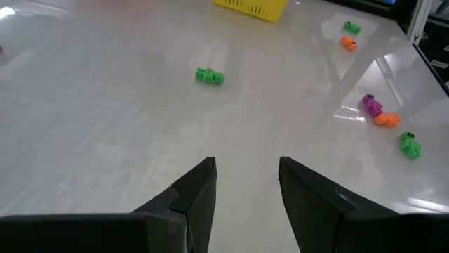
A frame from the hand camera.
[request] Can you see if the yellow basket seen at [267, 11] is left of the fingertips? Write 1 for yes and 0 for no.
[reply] 0
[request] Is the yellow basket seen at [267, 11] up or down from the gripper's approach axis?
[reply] up
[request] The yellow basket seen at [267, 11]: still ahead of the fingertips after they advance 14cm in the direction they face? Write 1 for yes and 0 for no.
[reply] 1
